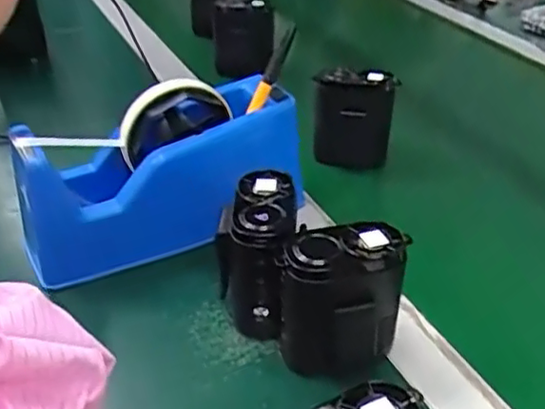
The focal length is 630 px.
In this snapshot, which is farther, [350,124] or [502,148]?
[502,148]

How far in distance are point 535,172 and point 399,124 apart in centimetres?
29.4

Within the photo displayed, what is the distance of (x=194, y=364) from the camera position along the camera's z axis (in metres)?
0.374

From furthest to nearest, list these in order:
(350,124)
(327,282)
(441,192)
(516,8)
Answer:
(516,8) > (441,192) > (350,124) > (327,282)

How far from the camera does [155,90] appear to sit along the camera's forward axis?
17.62 inches

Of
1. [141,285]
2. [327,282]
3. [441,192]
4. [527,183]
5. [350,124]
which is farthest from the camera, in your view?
[527,183]

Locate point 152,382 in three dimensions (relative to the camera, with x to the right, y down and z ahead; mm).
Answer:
(-68, 101, 361)

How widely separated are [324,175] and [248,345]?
10.35 inches

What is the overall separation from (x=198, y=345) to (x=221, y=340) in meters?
0.014

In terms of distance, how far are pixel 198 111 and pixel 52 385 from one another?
0.864 feet

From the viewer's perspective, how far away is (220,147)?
1.469ft

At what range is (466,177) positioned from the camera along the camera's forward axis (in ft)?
2.344

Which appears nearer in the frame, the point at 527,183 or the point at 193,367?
the point at 193,367

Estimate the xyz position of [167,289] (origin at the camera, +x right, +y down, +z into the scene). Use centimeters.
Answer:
(-7.1, 5.8, 43.0)

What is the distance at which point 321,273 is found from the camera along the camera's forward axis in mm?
326

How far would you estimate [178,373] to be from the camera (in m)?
0.368

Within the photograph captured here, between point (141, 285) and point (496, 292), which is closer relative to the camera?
point (141, 285)

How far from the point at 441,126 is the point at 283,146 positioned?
234 mm

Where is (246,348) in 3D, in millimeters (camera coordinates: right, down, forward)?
(-16, 88, 388)

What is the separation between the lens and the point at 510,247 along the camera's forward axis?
31.54 inches

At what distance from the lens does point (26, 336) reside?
0.238m

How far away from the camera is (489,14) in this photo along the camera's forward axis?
113.1 centimetres
